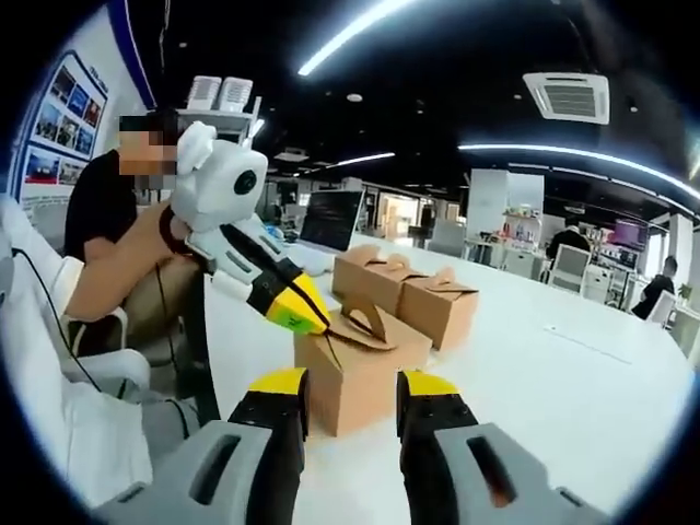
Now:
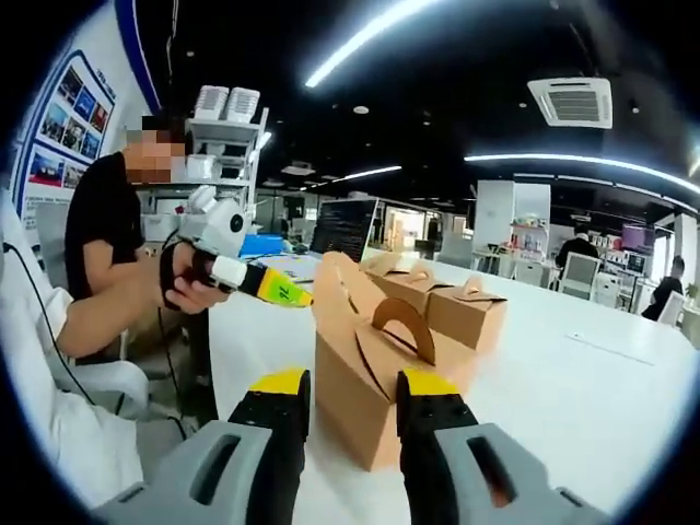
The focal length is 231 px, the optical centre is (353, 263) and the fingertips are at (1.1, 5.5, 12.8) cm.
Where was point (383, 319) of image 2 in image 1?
[349, 308]
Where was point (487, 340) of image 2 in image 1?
[457, 331]
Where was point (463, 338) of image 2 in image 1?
[429, 327]
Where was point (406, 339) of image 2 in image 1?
[366, 325]
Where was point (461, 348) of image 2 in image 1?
[415, 334]
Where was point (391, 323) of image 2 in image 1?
[354, 312]
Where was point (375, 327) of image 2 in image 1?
[343, 315]
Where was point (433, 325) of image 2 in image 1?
[403, 314]
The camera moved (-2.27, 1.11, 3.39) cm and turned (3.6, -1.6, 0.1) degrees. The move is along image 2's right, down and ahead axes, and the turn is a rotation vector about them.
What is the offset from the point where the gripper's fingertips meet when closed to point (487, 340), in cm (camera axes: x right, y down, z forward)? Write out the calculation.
Same point in image 1: (457, 331)
Lens distortion: too large to triangulate
Estimated depth ≈ 27.5 cm
Right of the camera ≈ 19.1 cm
Down from the camera ≈ 11.0 cm
Offset = (right, down, depth) - fingertips = (19.1, 11.0, 27.5) - (1.1, 5.5, 12.8) = (18.0, 5.5, 14.7) cm
Would the fingertips close on that exact spot? no
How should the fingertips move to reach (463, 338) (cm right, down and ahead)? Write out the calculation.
Same point in image 1: (429, 327)
Lens distortion: too large to triangulate
Estimated depth ≈ 27.8 cm
Right of the camera ≈ 15.0 cm
Down from the camera ≈ 10.3 cm
Offset = (right, down, depth) - fingertips = (15.0, 10.3, 27.8) - (1.1, 5.5, 12.8) = (13.9, 4.8, 15.0) cm
Would the fingertips close on that exact spot? no
